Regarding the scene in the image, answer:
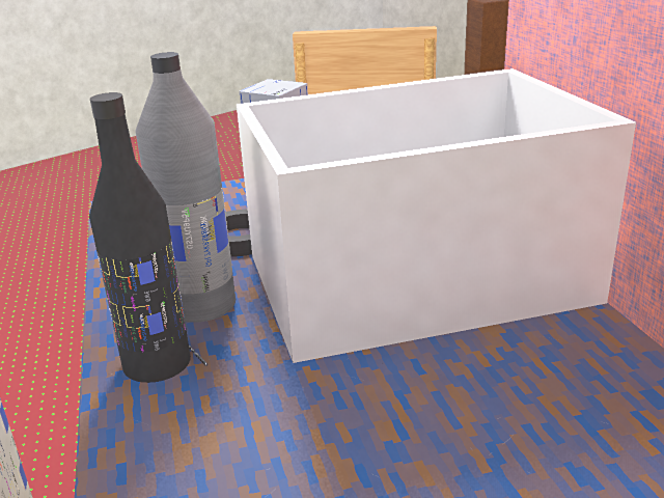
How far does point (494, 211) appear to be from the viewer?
0.76 meters

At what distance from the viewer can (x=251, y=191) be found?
0.89 meters

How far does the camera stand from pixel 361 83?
214.4 cm

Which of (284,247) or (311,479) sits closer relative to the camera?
(311,479)

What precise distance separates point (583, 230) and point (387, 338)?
0.25 metres

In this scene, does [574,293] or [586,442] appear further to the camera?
[574,293]

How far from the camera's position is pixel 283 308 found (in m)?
0.77

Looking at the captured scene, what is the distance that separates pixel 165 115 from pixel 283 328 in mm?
268

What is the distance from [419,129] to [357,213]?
0.30m

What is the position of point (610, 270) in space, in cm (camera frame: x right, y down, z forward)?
(31.9, 2.4, 83.4)

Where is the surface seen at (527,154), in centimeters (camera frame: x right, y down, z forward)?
(19.9, -9.7, 73.5)

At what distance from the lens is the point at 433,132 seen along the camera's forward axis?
0.97 m

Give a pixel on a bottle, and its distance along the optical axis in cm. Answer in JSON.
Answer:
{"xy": [188, 188], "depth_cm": 77.3}

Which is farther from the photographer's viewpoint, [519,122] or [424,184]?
[519,122]

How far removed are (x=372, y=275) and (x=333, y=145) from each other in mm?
256

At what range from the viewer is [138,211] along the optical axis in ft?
2.19

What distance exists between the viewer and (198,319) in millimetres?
849

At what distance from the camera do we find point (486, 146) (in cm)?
71.8
